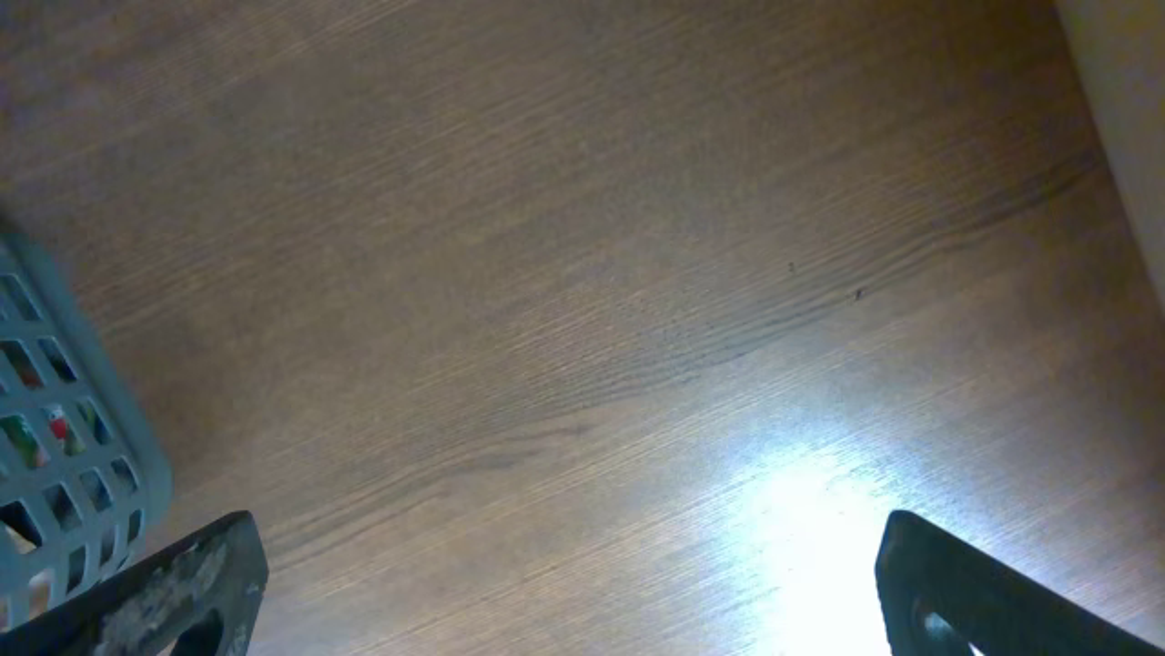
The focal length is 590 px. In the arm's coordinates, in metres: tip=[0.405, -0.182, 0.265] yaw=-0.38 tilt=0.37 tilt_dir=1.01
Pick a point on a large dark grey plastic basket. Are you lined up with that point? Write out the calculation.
Large dark grey plastic basket: pixel (86, 525)
Spot straight below the gripper: (548, 354)
Gap right in the image ≈ -0.215 m
Gap up in the image ≈ -0.070 m
Image right, in the arm's axes = (cos(yaw), sin(yaw)) = (cos(-0.38), sin(-0.38)) = (0.929, -0.371)
Image up, in the arm's axes = (-sin(yaw), cos(yaw)) = (0.371, 0.929)
Move = gap right · image right + gap up · image up = -0.215 · (0.929, -0.371) + (-0.070) · (0.371, 0.929) = (-0.226, 0.015) m
New position = tip + move = (0.405, -0.182) + (-0.226, 0.015) = (0.179, -0.167) m
Length of the move = √((-0.226)² + 0.015²) = 0.226 m
Lined up (within 0.02 m)? 0.226 ≥ 0.02, so no
